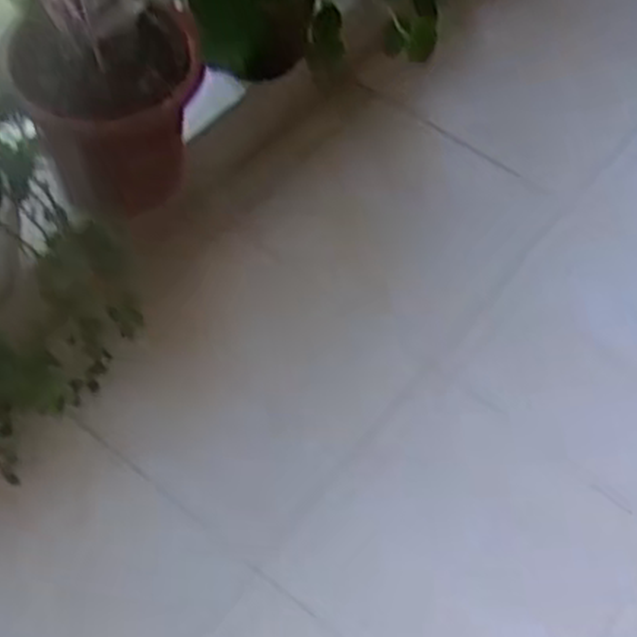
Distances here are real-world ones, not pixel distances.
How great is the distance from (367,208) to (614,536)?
1.478 ft

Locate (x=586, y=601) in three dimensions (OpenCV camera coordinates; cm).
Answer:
(26.7, 28.2, 96.1)

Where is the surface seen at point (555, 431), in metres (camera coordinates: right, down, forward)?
(0.270, 0.129, 1.097)

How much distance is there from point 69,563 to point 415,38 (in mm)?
593

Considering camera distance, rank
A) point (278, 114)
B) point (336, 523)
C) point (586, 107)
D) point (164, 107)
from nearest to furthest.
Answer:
point (164, 107)
point (336, 523)
point (278, 114)
point (586, 107)

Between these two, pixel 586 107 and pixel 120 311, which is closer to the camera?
pixel 120 311

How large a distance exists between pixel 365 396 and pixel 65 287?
35.6 cm

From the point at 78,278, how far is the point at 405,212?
405 mm

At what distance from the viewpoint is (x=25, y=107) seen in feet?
2.938

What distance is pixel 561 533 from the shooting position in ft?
3.338

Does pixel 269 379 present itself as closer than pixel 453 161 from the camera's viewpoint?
Yes

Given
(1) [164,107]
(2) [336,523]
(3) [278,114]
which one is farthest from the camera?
(3) [278,114]

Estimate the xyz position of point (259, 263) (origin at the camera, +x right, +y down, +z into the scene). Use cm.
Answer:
(-6.7, -6.2, 108.9)

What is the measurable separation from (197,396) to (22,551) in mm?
231

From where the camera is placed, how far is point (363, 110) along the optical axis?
1.239m

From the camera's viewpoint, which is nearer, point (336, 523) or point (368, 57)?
point (336, 523)

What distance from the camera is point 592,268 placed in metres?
1.192

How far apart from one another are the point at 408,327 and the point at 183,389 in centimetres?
27.6

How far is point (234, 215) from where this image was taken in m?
1.094

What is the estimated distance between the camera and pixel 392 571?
97.6 cm

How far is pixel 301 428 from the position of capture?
40.65 inches

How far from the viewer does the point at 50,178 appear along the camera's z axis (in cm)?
92.2

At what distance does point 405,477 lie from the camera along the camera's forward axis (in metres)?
1.048
